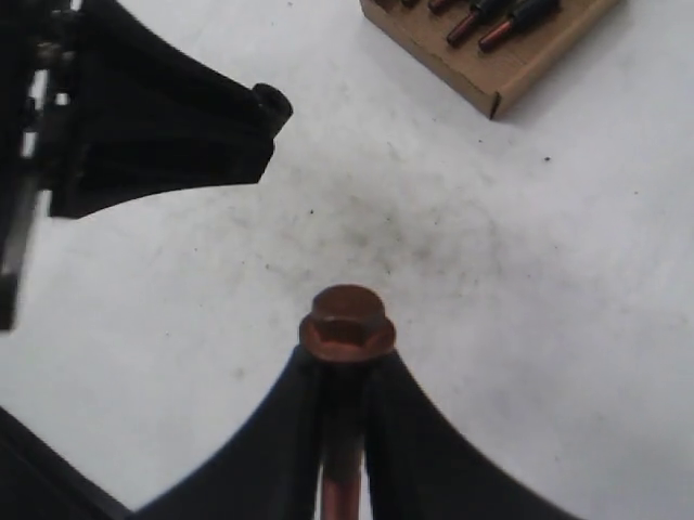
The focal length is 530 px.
Planning a pinch grasp on the copper-coloured bolt near [348, 329]: how wide is it (m)? 0.019 meters.
Compute the depth of the copper-coloured bolt near [348, 329] in camera coordinates. Give it in m. 0.104 meters.
